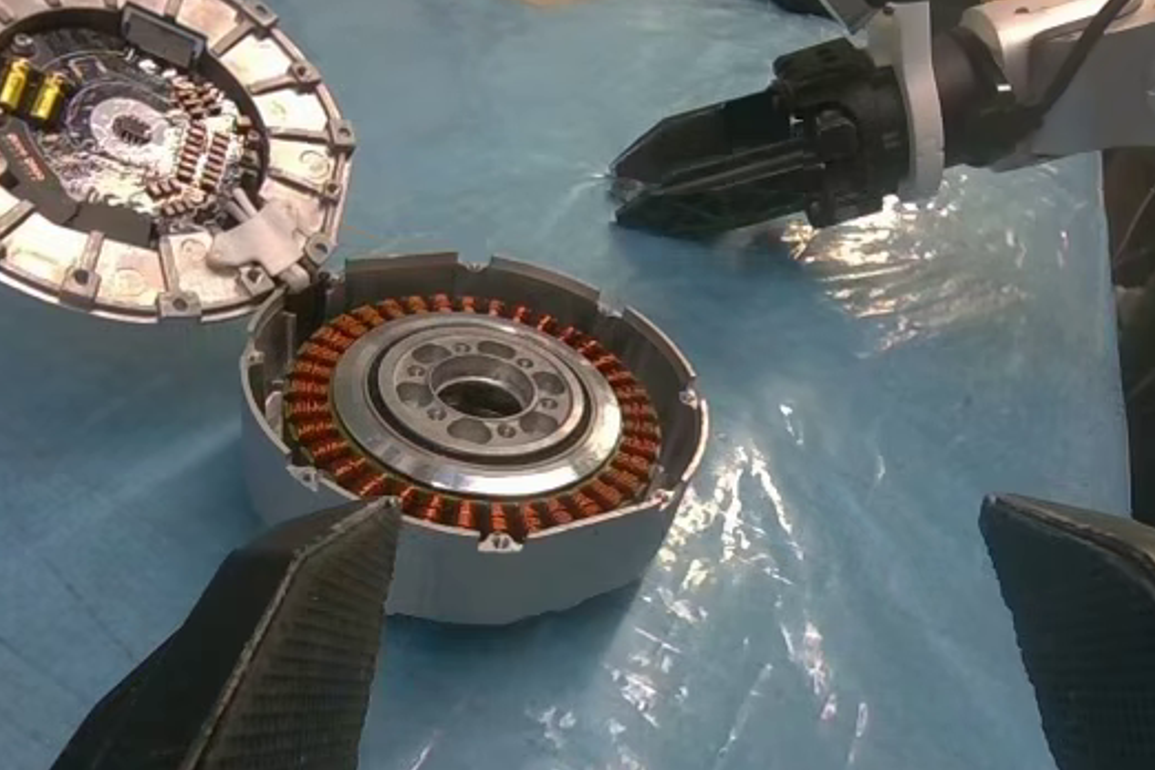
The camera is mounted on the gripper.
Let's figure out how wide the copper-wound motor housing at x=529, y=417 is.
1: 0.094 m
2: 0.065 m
1: 0.094 m

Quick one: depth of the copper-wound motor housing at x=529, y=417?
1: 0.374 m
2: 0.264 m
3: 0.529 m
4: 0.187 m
4: 0.187 m

